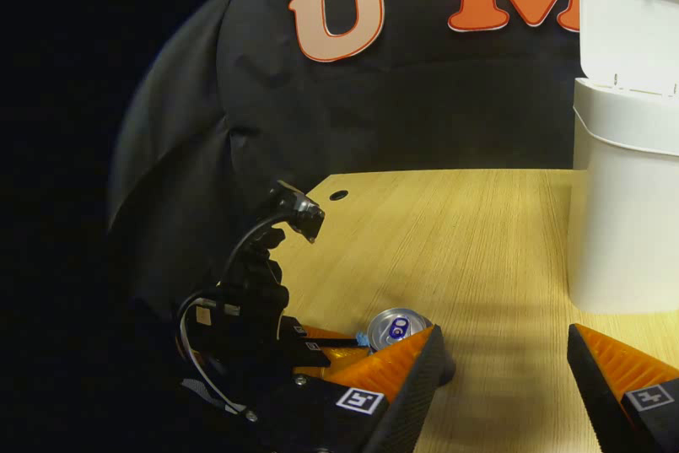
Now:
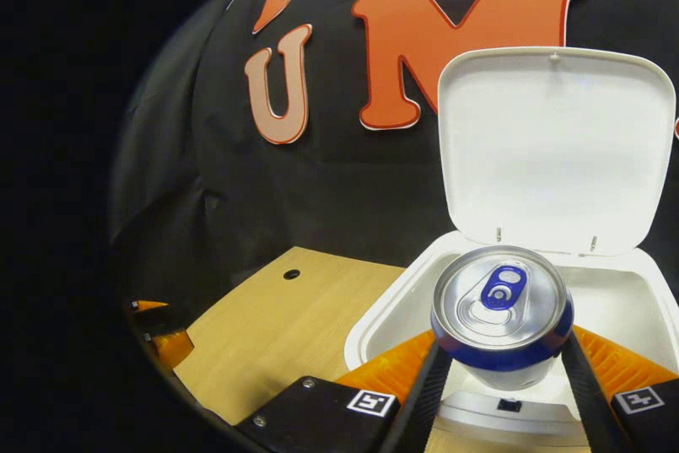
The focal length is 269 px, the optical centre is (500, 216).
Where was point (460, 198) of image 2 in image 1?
[589, 59]
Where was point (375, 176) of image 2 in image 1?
[453, 75]
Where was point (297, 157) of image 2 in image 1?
[357, 69]
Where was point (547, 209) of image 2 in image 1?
[643, 71]
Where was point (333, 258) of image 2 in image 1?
[380, 175]
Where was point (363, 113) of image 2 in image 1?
[452, 18]
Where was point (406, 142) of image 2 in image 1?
[492, 44]
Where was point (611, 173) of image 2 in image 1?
[675, 54]
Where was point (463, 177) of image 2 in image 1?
[591, 47]
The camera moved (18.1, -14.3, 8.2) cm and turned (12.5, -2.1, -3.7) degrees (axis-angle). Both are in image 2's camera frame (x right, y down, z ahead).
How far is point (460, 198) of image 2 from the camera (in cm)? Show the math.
Same point in image 1: (589, 59)
Lens distortion: too large to triangulate
Estimated depth ≈ 24.9 cm
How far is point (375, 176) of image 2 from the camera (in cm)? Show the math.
Same point in image 1: (453, 75)
Lens distortion: too large to triangulate
Estimated depth ≈ 48.0 cm
